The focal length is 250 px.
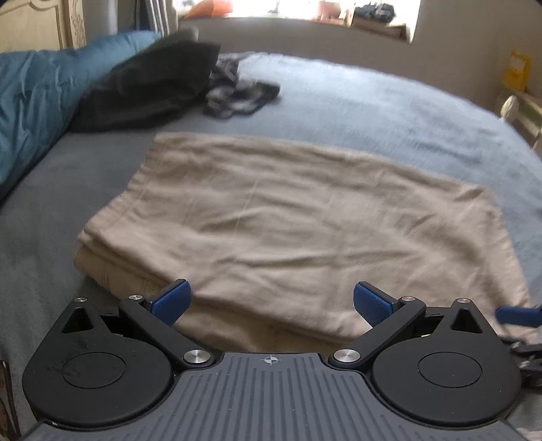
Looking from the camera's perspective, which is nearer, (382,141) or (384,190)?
(384,190)

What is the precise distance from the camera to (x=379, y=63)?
1195 millimetres

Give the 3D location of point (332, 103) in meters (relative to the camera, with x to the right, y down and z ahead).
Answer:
(0.116, -0.228, 0.437)

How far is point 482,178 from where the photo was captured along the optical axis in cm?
32.2

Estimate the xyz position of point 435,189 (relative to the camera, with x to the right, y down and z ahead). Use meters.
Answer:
(0.189, -0.039, 0.249)

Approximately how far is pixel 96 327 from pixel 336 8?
6.564 ft

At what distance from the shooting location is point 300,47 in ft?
3.960

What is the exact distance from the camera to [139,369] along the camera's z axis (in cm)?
5.2

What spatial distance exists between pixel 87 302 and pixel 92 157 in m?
0.319

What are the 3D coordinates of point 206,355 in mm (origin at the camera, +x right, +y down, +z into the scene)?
(-19, 38, 64)

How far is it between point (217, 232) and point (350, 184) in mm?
138

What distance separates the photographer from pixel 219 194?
224 millimetres

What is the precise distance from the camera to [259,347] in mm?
147

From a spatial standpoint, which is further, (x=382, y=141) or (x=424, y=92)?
(x=424, y=92)

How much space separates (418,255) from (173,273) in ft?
0.647

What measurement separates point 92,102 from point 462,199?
0.626 meters

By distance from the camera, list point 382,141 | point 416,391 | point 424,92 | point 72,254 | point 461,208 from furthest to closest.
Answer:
point 424,92 > point 382,141 > point 461,208 > point 72,254 > point 416,391

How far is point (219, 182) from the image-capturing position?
23.3cm

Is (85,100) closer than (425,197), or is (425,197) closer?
(425,197)

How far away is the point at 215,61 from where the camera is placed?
1.338ft

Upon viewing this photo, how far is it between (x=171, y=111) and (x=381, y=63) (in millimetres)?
1389

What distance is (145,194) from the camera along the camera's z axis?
219 millimetres

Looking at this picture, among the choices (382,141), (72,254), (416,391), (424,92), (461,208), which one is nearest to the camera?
(416,391)
